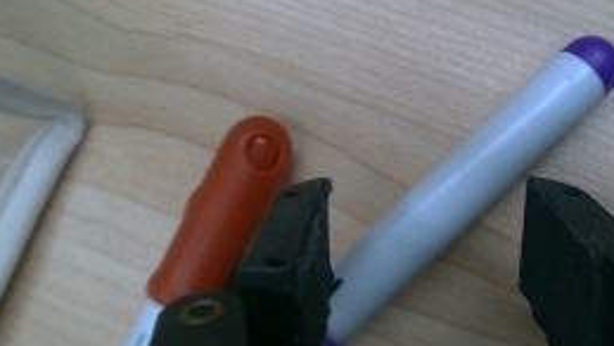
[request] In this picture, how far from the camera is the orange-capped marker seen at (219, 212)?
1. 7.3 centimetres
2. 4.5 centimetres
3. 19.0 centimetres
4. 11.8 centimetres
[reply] 4. 11.8 centimetres
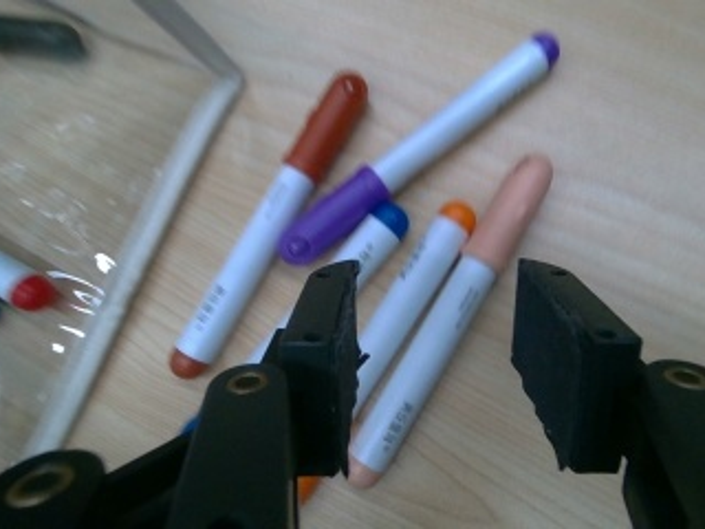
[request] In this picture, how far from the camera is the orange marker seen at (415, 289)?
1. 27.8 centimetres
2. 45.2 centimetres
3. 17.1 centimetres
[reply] 3. 17.1 centimetres
